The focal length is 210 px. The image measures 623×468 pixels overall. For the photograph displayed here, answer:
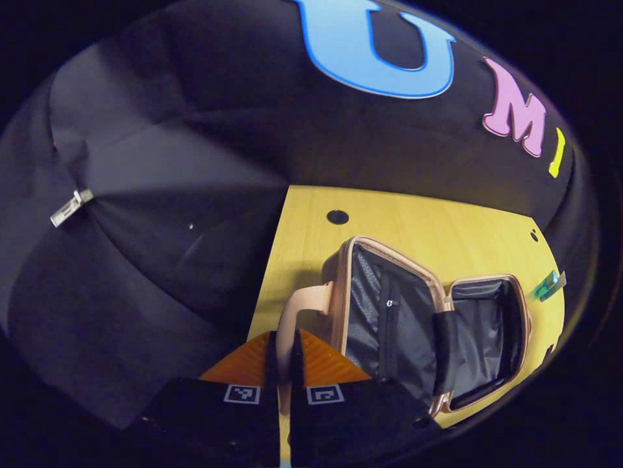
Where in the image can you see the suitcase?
(422, 324)

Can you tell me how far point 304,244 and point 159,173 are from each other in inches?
14.05

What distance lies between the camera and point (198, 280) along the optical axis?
436mm

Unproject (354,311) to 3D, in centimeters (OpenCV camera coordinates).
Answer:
(4.9, 9.5, 21.0)

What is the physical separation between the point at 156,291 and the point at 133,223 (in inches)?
6.67

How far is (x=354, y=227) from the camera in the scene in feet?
1.548

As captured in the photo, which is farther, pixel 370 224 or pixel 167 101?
pixel 370 224

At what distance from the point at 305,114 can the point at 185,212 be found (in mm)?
353

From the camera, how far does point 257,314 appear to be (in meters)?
0.322

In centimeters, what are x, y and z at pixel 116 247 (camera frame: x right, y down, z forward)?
(-37.4, 2.8, 26.8)

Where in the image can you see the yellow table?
(422, 221)

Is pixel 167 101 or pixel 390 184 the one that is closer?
pixel 167 101

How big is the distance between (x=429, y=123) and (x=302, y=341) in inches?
18.68

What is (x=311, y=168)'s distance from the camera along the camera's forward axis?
1.622 feet

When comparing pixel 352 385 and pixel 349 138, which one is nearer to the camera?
pixel 352 385

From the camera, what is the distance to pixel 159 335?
0.309m

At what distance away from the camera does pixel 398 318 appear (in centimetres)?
22.3

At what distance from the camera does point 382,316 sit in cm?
21.8

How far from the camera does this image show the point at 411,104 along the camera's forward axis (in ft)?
0.957
